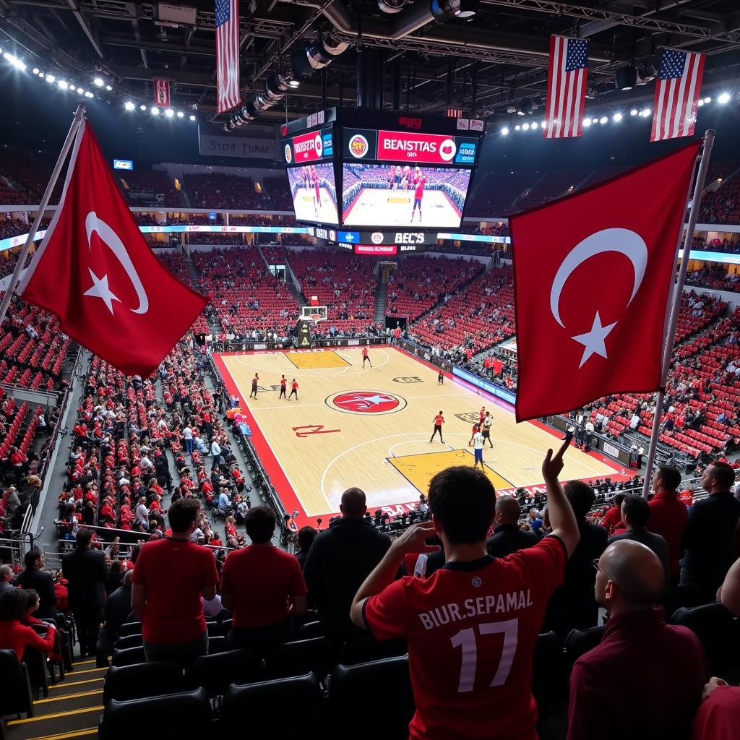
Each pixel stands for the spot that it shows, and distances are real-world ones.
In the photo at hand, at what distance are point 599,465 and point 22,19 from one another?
2297cm

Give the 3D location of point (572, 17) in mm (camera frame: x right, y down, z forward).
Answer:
(5782, -10049, 16953)

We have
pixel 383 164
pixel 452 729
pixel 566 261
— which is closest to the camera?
pixel 452 729

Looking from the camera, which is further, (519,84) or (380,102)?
(519,84)

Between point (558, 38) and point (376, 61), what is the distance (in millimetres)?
5501

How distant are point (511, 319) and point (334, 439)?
60.8 ft

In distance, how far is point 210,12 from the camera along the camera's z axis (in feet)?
52.8

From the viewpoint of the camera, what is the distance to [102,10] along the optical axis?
53.2 feet

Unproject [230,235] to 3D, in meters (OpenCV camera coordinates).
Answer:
(-12.00, -11.56, 51.25)

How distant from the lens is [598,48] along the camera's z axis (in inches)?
734

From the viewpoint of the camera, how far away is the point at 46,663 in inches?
202

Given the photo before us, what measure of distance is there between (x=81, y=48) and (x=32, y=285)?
76.4 feet

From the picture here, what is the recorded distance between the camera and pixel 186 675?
3.52 metres

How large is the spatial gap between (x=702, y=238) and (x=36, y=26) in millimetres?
33421

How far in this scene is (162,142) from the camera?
47.8 metres

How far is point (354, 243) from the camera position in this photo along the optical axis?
1688 cm

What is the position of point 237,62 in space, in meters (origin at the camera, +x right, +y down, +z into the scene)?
(-2.83, -6.57, 12.70)

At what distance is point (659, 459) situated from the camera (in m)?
19.7

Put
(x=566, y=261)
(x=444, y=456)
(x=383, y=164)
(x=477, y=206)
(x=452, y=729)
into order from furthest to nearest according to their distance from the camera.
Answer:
(x=477, y=206) > (x=444, y=456) > (x=383, y=164) > (x=566, y=261) > (x=452, y=729)

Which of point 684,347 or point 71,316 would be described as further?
point 684,347

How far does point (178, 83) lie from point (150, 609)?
91.8 feet

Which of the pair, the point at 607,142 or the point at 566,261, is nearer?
the point at 566,261

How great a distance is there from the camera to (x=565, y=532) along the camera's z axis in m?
2.43
